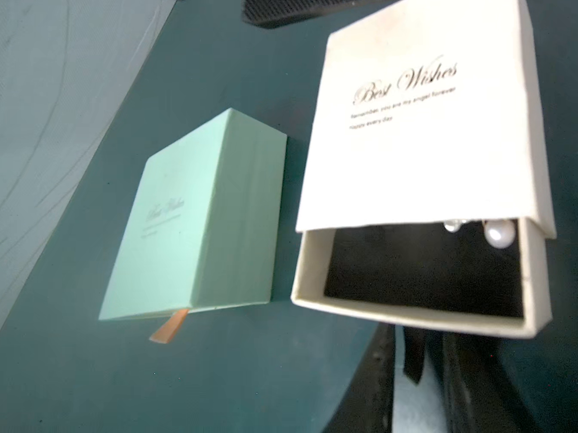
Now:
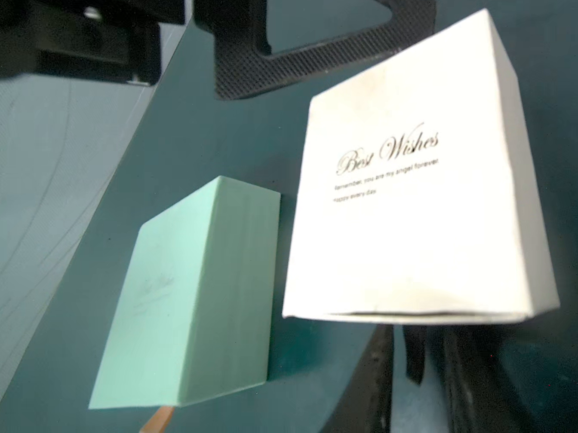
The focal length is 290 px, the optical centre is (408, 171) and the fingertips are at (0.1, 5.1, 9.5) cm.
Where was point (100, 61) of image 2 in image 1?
out of view
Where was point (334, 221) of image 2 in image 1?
[349, 146]
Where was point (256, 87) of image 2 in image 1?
[284, 12]
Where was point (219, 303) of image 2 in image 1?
[228, 225]
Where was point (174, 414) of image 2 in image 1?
[184, 322]
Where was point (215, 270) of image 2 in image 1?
[225, 194]
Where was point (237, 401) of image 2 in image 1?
[240, 321]
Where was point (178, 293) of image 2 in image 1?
[189, 213]
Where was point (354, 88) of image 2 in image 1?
[374, 24]
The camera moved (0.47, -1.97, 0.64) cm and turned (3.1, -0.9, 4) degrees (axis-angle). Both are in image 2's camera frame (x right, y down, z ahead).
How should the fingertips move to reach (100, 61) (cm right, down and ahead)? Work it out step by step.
Match in image 1: out of view, so can't triangulate
Depth ≈ 8.6 cm
Right of the camera ≈ -9.2 cm
Down from the camera ≈ -3.1 cm
Offset = (right, down, depth) - fingertips = (-9.2, -3.1, 8.6) - (0.1, 5.1, 9.5) = (-9.3, -8.2, -0.9) cm
Between the fingers? no
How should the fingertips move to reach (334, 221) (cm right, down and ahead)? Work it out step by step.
Match in image 1: (349, 146)
Lens distortion: small, but non-square pixels can throw off triangulation
Depth ≈ 9.8 cm
Right of the camera = (x - centre x) * depth / focal length = (334 - 408) * 9.8 / 290 = -2.5 cm
Down from the camera = (y - centre y) * depth / focal length = (221 - 171) * 9.8 / 290 = 1.7 cm
Offset = (right, down, depth) - fingertips = (-2.5, 1.7, 9.8) - (0.1, 5.1, 9.5) = (-2.6, -3.4, 0.3) cm
Between the fingers? no
